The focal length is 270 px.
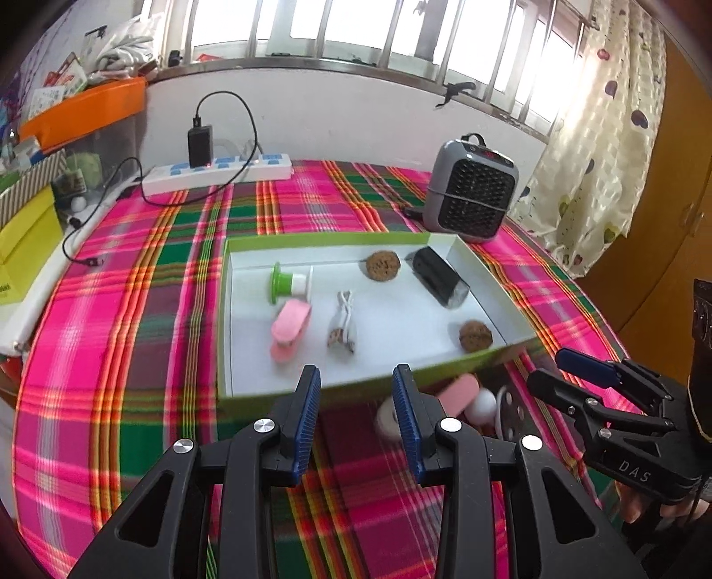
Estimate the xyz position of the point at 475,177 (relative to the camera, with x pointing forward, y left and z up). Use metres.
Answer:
(0.284, -0.144, 0.152)

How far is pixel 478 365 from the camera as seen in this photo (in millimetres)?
187

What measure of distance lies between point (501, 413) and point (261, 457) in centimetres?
15.6

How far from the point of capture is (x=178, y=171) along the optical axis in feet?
1.087

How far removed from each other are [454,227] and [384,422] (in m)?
0.266

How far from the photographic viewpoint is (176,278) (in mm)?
215

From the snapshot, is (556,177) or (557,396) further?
(556,177)

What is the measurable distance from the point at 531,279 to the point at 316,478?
35.8cm

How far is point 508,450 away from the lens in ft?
0.218

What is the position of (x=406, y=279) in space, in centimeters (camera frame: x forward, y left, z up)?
(26.6, -5.0, 2.3)

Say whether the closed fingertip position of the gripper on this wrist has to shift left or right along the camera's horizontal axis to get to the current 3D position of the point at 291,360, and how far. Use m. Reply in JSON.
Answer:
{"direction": "left", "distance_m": 0.044}

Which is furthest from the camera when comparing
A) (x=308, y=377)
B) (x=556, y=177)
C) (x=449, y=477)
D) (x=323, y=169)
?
(x=556, y=177)

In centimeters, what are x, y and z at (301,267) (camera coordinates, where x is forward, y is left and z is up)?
(25.0, 5.1, 3.3)

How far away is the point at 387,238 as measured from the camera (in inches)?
10.25

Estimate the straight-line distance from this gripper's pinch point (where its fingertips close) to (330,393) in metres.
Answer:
0.025

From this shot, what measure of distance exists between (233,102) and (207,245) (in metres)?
0.381

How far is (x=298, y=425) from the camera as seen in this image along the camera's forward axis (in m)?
0.077

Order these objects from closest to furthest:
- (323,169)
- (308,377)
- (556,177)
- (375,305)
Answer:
(308,377) → (375,305) → (323,169) → (556,177)

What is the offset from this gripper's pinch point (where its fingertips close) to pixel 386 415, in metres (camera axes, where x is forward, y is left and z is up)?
(0.020, -0.018, -0.030)

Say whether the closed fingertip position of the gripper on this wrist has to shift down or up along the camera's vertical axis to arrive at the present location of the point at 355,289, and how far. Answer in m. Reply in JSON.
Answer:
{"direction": "up", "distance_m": 0.047}

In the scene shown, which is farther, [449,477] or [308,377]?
[308,377]

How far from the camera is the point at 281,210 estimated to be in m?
0.322

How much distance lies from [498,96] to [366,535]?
0.884 metres

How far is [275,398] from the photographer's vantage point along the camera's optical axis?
0.132 meters

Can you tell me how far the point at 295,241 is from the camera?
235 millimetres

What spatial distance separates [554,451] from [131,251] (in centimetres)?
45.6

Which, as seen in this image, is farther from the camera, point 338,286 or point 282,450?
point 338,286
